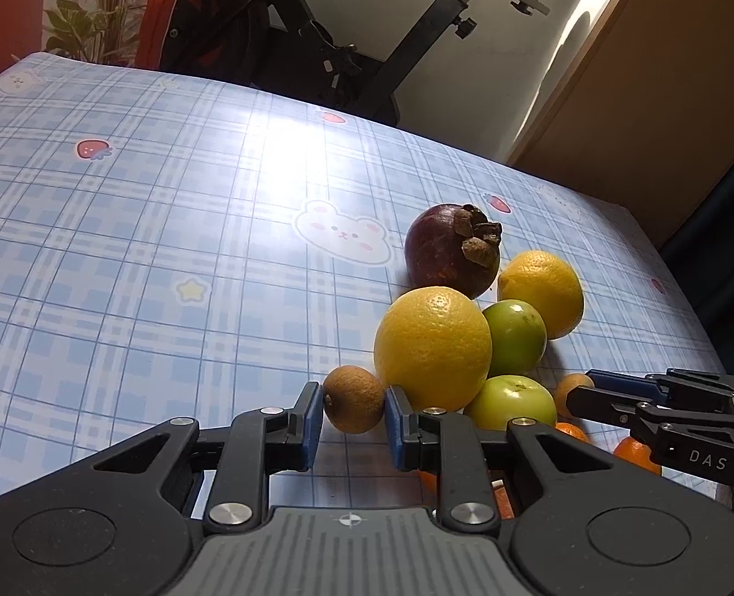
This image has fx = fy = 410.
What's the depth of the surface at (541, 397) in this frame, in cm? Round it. 18
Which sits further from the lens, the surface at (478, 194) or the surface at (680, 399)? surface at (478, 194)
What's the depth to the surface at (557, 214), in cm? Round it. 43
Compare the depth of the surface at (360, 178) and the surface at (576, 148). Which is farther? surface at (576, 148)
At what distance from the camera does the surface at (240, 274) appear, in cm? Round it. 21
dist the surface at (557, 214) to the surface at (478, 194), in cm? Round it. 12
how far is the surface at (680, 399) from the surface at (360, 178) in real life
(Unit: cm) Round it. 29
